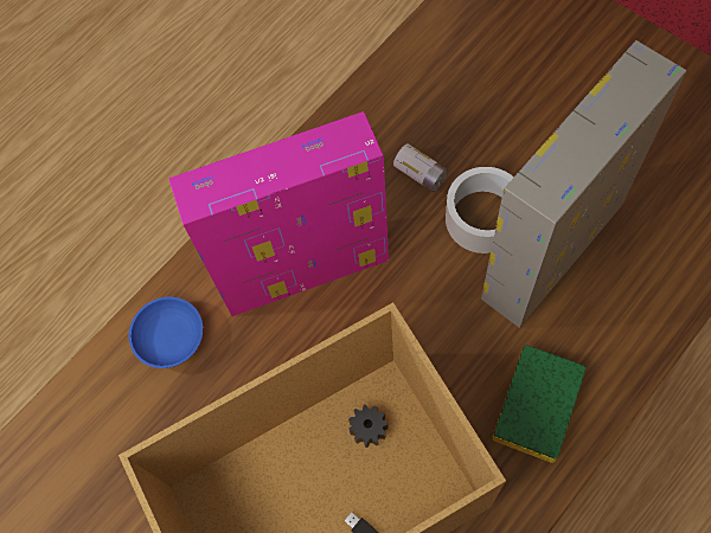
<question>Okay, how far behind the box located at (x=288, y=213) does the battery located at (x=420, y=167) sit?</question>
<answer>About 21.0cm</answer>
<question>The sponge located at (x=539, y=404): less than 200cm from camera?</question>
<answer>Yes</answer>
<question>The USB stick located at (x=362, y=530) is less than 49cm from camera, true?</question>
<answer>No</answer>
<question>How far is it from the battery located at (x=420, y=167) over to the USB stick located at (x=362, y=530)?</question>
<answer>About 43.3cm</answer>
<question>Camera distance of the spot at pixel (x=619, y=467)?</question>
<answer>About 175.1cm</answer>
